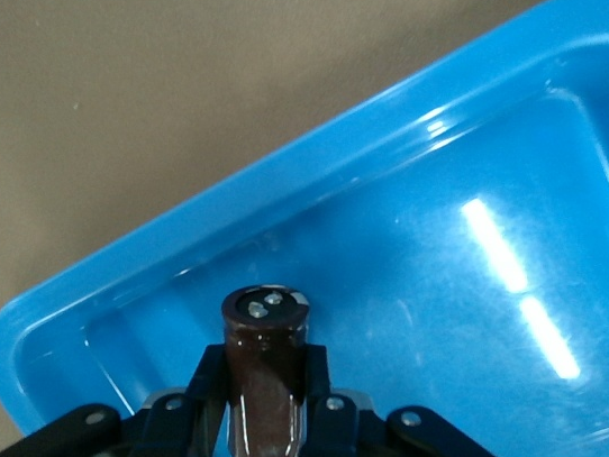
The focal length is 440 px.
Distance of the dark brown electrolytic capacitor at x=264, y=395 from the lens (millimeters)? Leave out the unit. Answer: 148
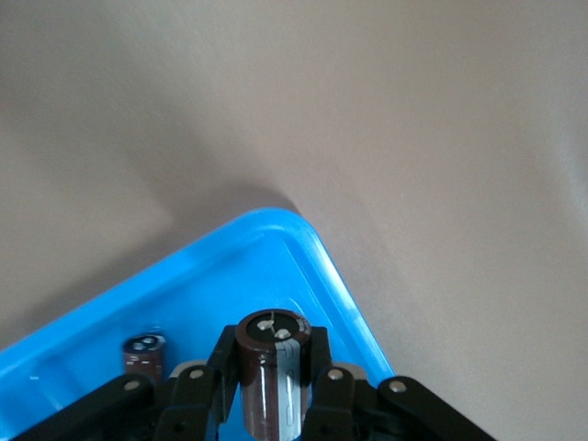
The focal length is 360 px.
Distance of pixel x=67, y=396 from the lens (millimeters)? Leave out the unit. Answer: 268
